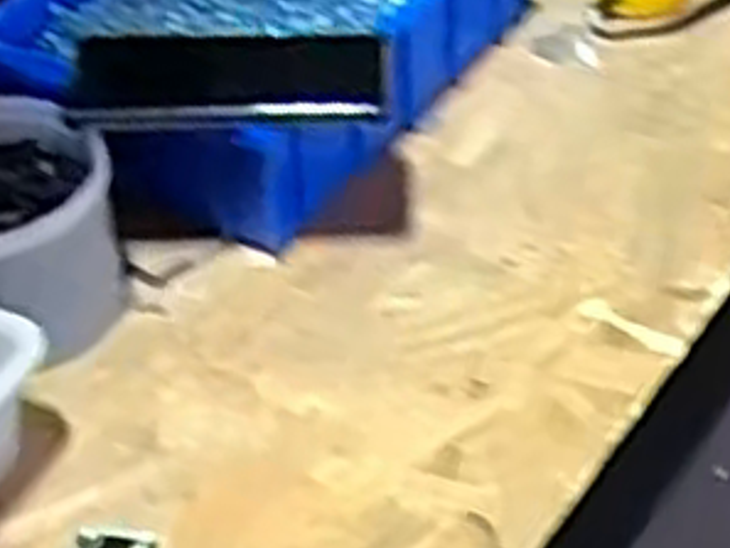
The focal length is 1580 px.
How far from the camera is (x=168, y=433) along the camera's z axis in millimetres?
754

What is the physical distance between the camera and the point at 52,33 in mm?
926

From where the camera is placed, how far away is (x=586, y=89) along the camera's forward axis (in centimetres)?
95.4

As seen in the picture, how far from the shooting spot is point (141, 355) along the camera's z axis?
0.787 metres

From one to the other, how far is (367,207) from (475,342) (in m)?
0.125

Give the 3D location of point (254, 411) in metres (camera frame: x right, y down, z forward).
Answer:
(-0.052, 0.066, 0.767)

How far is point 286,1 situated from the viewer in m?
0.956

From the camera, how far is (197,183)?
84.9cm

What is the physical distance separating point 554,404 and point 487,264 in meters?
0.112

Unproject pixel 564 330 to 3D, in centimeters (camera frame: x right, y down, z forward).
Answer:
(10.1, 2.9, 79.5)

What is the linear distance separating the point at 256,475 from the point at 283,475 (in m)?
0.012

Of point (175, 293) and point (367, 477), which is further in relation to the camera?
point (175, 293)

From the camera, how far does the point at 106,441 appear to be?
2.462 ft

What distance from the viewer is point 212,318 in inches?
32.18

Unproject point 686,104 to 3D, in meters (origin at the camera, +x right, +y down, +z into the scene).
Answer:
(0.193, -0.102, 0.934)

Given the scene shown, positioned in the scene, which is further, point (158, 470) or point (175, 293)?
point (175, 293)

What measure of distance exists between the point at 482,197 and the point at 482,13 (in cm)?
14.5

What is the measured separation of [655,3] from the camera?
1.016 metres

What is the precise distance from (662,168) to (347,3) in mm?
211

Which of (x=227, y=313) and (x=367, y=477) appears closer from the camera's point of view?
(x=367, y=477)

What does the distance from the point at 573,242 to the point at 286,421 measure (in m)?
0.192
